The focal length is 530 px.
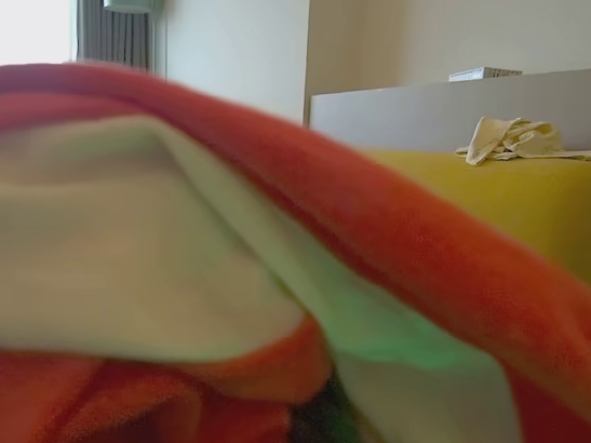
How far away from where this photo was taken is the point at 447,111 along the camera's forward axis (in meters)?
1.39

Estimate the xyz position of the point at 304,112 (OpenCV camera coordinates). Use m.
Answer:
(0.032, -0.403, 2.016)

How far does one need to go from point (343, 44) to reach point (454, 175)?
112.2cm

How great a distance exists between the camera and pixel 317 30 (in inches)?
78.03

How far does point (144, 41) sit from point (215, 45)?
0.92m

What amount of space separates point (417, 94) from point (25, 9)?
8.543ft

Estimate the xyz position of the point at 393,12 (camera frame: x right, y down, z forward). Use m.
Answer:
(0.344, -0.732, 1.914)

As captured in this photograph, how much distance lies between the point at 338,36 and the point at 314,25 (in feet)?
0.34

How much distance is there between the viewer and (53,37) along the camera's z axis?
3.13 metres

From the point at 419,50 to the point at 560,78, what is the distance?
2.452 ft

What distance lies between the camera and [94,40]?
3139 mm

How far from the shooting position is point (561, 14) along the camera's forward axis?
141.8 cm

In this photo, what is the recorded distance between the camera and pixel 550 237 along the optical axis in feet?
2.93

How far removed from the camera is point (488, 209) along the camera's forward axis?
983mm

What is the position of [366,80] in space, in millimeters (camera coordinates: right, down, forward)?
(267, -528, 2047)

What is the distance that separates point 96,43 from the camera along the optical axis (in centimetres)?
314.7

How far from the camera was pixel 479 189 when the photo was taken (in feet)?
3.33
